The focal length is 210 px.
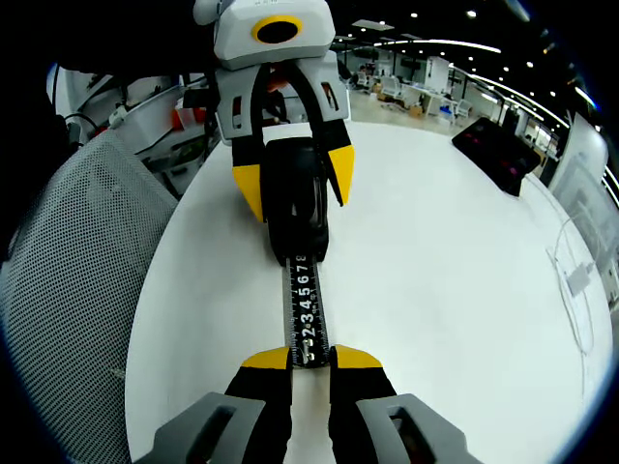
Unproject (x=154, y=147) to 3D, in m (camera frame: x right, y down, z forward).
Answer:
(-0.917, -0.568, 0.823)

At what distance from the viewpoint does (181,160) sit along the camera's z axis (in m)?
1.151

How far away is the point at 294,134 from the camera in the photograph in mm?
419

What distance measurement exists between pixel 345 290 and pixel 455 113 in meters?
4.926

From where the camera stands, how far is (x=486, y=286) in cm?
14.6

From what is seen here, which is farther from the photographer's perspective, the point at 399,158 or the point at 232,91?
the point at 399,158

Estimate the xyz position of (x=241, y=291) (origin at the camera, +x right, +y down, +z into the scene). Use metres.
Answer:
(-0.058, 0.038, 0.157)

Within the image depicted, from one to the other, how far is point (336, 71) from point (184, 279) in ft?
0.722

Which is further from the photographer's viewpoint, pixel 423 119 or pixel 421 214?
pixel 423 119

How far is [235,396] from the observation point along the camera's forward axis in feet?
0.180

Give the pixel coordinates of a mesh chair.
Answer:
(73, 280)

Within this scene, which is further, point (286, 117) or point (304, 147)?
point (286, 117)

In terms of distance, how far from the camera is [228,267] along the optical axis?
172 mm

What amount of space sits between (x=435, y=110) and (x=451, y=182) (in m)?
4.183

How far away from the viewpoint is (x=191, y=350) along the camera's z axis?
12.2cm

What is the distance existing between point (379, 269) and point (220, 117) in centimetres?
18.2

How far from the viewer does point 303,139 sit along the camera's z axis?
0.461 ft

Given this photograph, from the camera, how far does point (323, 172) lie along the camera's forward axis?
0.486ft
